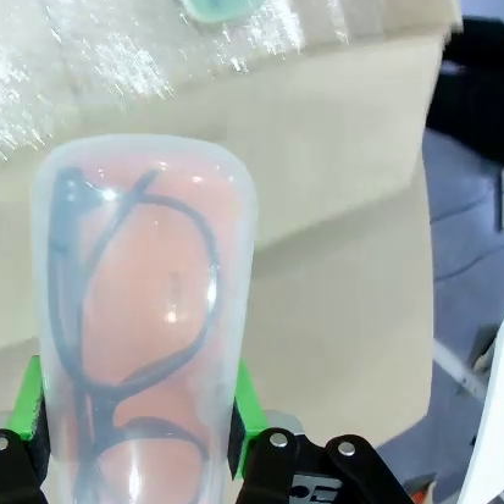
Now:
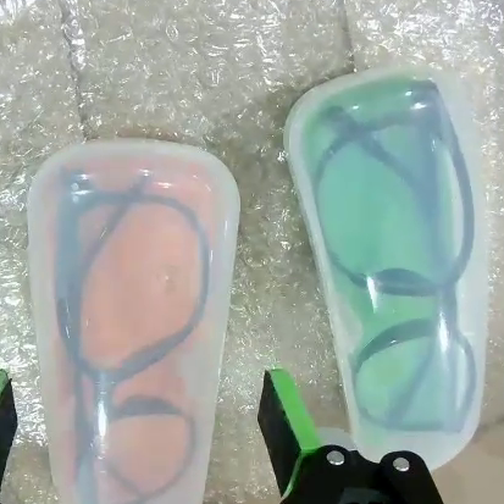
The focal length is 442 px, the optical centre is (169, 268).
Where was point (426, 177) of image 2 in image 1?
out of view
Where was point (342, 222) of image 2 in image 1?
out of view
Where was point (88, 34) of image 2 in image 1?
out of view
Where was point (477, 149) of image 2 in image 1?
out of view
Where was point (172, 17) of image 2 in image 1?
out of view
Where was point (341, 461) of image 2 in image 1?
on the gripper
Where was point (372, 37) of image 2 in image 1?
out of view
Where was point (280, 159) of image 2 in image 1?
out of view
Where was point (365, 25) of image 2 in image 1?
out of view
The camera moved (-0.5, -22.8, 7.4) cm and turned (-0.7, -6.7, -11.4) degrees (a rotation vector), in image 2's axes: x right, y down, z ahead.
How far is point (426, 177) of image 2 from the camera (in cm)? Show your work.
In image 1: out of view, so can't triangulate
Depth by eye: about 12.2 cm
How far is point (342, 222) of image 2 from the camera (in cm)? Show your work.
In image 1: out of view, so can't triangulate
Depth by eye: about 13.0 cm
